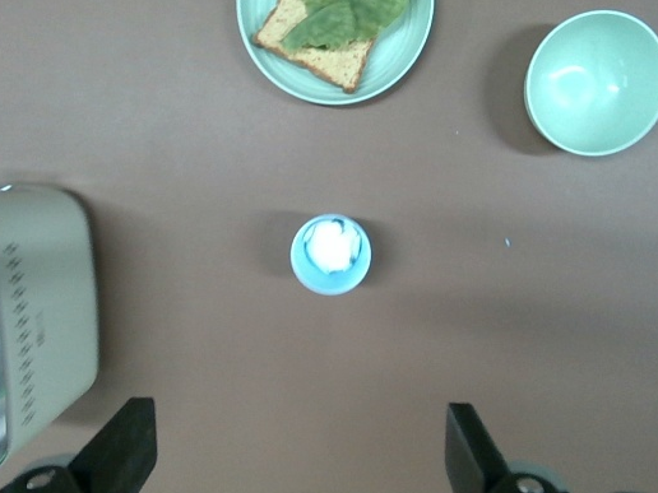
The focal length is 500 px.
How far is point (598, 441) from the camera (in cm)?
58.7
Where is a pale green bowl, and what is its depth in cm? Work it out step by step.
Pixel: (597, 84)
Edges: (549, 34), (646, 131)
Apparent size = √((646 − 549)² + (131 − 34)²) = 137 px
Real size ≈ 13.5 cm
Distance = focal length × real size / apparent size = 500 × 13.5 / 137 = 49.3 cm
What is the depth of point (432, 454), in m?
0.598
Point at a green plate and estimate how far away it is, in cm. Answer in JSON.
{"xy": [398, 46], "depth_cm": 51.6}
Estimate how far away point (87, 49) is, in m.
0.536
